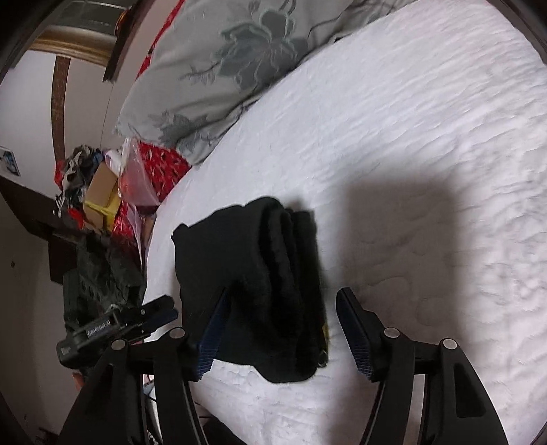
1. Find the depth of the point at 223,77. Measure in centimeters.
31.2 cm.
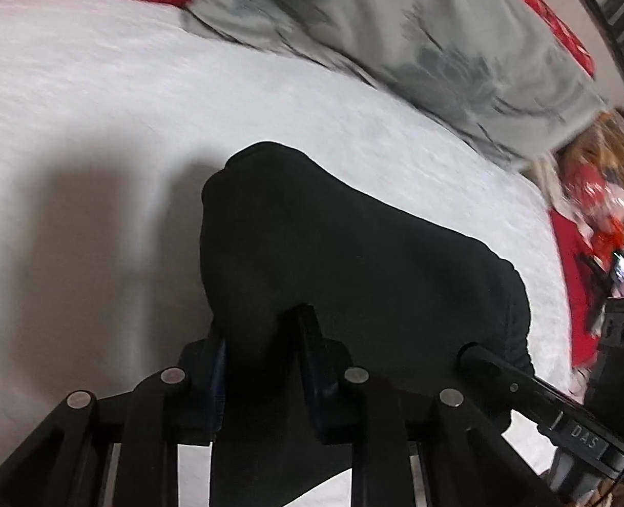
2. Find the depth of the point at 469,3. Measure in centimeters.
24.9 cm.
